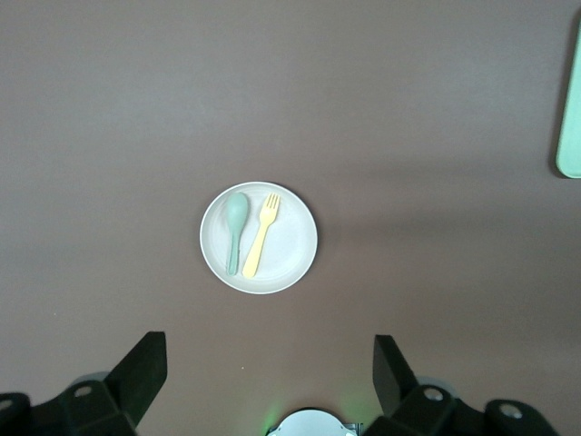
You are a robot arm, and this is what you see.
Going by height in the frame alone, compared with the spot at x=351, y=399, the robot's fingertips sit higher.
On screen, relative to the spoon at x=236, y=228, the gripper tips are lower.
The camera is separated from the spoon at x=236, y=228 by 60.0cm.
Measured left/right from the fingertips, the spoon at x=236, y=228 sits 8.7cm to the left.
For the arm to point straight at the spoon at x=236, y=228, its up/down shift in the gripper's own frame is 1.3cm up.
